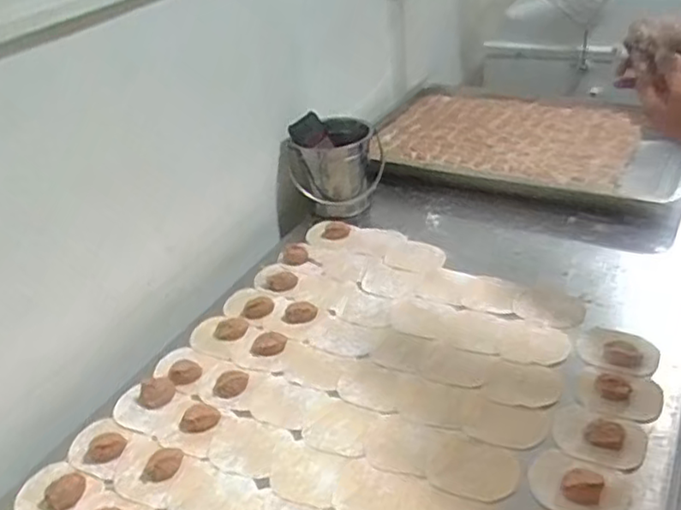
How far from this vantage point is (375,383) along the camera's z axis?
0.784 metres

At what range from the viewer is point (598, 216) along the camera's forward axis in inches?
40.39

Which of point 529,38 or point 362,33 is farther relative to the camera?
point 529,38

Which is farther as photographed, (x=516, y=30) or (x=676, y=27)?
(x=516, y=30)

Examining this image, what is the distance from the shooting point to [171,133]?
3.125 feet

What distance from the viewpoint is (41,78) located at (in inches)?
28.35

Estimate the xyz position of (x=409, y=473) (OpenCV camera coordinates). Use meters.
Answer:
(0.069, 0.219, 0.673)

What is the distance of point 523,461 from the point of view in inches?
26.13

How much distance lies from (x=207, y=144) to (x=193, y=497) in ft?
1.763

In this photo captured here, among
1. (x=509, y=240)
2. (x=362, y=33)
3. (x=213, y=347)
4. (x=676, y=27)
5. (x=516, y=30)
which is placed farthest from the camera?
(x=516, y=30)

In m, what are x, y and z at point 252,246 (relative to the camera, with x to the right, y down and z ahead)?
(-0.142, -0.013, 1.081)

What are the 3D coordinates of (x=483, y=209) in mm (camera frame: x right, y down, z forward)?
(233, -75, 1092)

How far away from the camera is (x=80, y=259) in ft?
2.687

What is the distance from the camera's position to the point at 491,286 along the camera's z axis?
907 millimetres

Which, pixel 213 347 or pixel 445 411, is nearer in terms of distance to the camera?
pixel 445 411

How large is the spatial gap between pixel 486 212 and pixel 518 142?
0.221m

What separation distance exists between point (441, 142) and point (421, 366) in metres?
0.604

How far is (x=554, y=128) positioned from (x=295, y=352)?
28.22 inches

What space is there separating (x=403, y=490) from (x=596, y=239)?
532 mm

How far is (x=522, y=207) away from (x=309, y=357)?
0.450 meters

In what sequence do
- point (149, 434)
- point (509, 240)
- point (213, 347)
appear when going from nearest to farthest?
point (149, 434)
point (213, 347)
point (509, 240)

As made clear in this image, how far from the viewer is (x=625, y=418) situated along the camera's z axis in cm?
69.6

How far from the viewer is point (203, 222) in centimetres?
100.4
